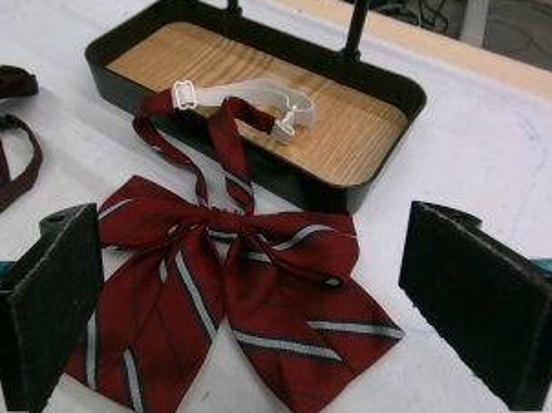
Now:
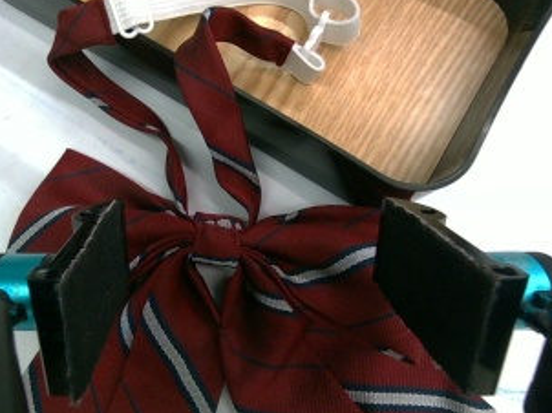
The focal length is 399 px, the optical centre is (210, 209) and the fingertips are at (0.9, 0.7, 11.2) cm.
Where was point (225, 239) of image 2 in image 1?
[230, 219]
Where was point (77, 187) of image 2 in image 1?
[138, 194]
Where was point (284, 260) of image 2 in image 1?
[267, 234]
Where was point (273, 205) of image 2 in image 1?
[262, 211]
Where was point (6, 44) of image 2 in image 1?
[101, 120]
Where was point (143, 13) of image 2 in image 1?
[191, 97]
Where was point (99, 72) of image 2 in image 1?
[159, 134]
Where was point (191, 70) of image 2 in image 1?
[216, 124]
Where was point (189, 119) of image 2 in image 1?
[212, 163]
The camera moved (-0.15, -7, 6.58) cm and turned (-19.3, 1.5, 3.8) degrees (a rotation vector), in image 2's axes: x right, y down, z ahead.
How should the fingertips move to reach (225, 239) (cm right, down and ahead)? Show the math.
Match in image 1: (230, 219)
Lens distortion: small
With the camera's turn undone = (230, 219) rotated by (19.3, -1.5, -3.8) degrees = (216, 79)
Parallax in y = 79 - 239 = -160 px
Pixels from centre = 79 - 209 = -130 px
Depth = (focal length · move down - pixels from centre · move ahead) / parallax = (399 · (-7) - (-130) · 6.58) / (-160) = (-2793 - (-855.4)) / (-160) = -1937.6 / (-160) = 12.1 cm
Right of the camera = (x - centre x) · depth / focal length = (225 - 210) · 12.1 / 399 = 0.5 cm
Down from the camera = (y - centre y) · depth / focal length = (239 - 209) · 12.1 / 399 = 0.9 cm
Offset = (right, down, depth) - fingertips = (0.5, 0.9, 12.1) - (0.9, 0.7, 11.2) = (-0.4, 0.2, 0.9) cm
Is that point where the fingertips would close? maybe
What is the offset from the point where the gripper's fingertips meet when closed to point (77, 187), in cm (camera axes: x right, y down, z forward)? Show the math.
Match in image 1: (138, 194)
Lens distortion: small
With the camera's turn undone = (138, 194) rotated by (19.3, -1.5, -3.8) degrees = (116, 58)
Parallax in y = 58 - 187 = -129 px
Pixels from centre = 58 - 209 = -151 px
Depth = (focal length · move down - pixels from centre · move ahead) / parallax = (399 · (-7) - (-151) · 6.58) / (-129) = (-2793 - (-993.58)) / (-129) = -1799.42 / (-129) = 13.9 cm
Right of the camera = (x - centre x) · depth / focal length = (77 - 210) · 13.9 / 399 = -4.6 cm
Down from the camera = (y - centre y) · depth / focal length = (187 - 209) · 13.9 / 399 = -0.8 cm
Offset = (right, down, depth) - fingertips = (-4.6, -0.8, 13.9) - (0.9, 0.7, 11.2) = (-5.5, -1.5, 2.7) cm
Is that point where the fingertips would close? no
